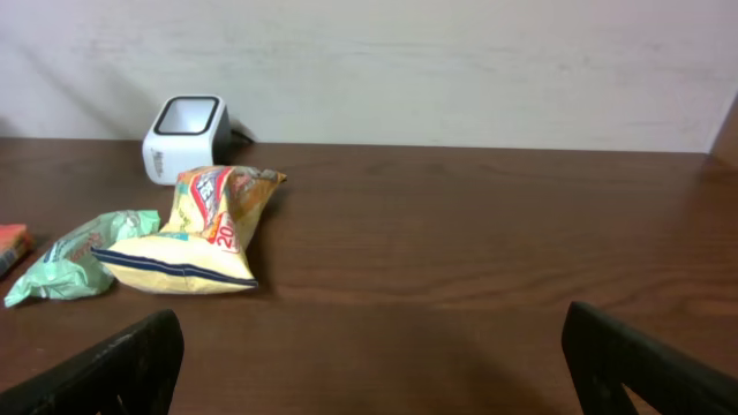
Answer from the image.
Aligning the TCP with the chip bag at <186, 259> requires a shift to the left.
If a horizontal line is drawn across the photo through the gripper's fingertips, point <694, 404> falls below it.
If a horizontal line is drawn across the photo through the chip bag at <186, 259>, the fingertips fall below it.
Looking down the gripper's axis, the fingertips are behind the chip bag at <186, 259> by 172 mm.
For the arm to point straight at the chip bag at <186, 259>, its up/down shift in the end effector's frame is 87 mm down.
